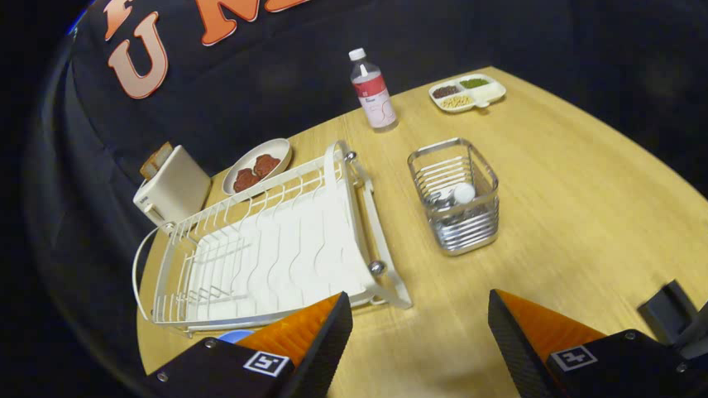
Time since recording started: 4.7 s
which is deeper the white dish rack near [275, 251] or the worktop near [581, 227]

The white dish rack.

How far is the spot at pixel [223, 229] from me, looking through this camera? A rough figure will do. Spell it out.

Five hundred eight millimetres.

i need the depth for the spot at pixel [609, 285]
A rough figure will do. Spell it out.

One hundred fifty-one millimetres.

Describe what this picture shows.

A wooden table in front of a dark cloth holds a white dish rack, a toaster, a bowl of brown food, a bottle with a pink label, a metal wire basket and a small divided dish, with two orange gripper fingers in the foreground.

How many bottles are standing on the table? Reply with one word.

One

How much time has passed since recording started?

4.7 seconds

Estimate depth: the spot at pixel [514, 351]. A rough figure will do. Spell it out.

Eighty millimetres.

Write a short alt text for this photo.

A gripper with orange fingers reaches over a wooden table holding a white dish rack, a metal basket and a bottle.

